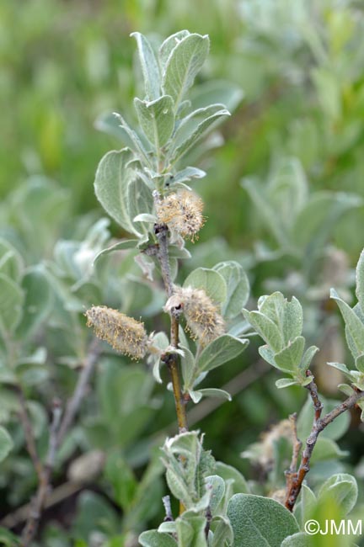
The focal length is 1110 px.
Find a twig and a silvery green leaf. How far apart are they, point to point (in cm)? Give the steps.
Twig: at (174, 328), depth ≈ 37.2 cm
Silvery green leaf: at (115, 187), depth ≈ 40.5 cm
Offset in the image plane ≈ 5.4 cm
Depth offset = 40.5 - 37.2 = 3.3 cm
Distance = √(offset in the image plane² + depth offset²) = √(5.4² + 3.3²) = 6.3 cm
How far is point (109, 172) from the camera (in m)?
0.405
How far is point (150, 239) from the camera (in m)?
0.385
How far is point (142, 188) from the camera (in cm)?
39.2
